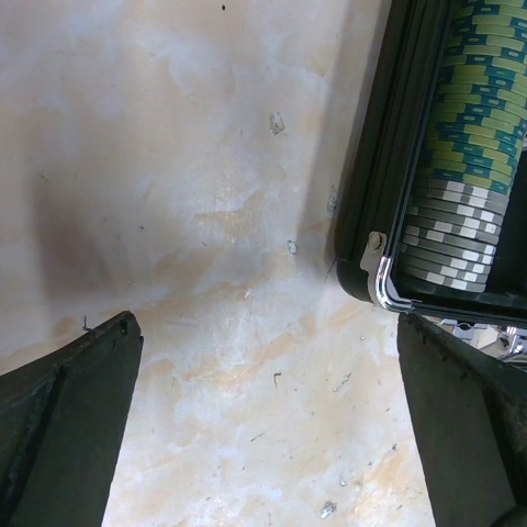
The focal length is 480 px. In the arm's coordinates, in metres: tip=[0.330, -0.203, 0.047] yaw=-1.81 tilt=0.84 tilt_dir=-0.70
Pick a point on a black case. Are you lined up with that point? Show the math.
Black case: at (511, 304)
Where the gripper would land if it went straight down: (228, 303)
Offset right in the image ≈ 0.112 m
Offset up in the image ≈ -0.005 m
Image right, in the arm's axes = (cos(yaw), sin(yaw)) = (cos(-1.81), sin(-1.81)) = (-0.237, -0.972)
Image up, in the arm's axes = (-sin(yaw), cos(yaw)) = (0.972, -0.237)
Move = offset right × image right + offset up × image up = 0.112 × (-0.237, -0.972) + (-0.005) × (0.972, -0.237) = (-0.031, -0.108) m
Goal = tip + move = (0.330, -0.203) + (-0.031, -0.108) = (0.299, -0.311) m
Length of the move = √((-0.031)² + (-0.108)²) = 0.112 m
Lined up (within 0.02 m)? 0.112 ≥ 0.02, so no
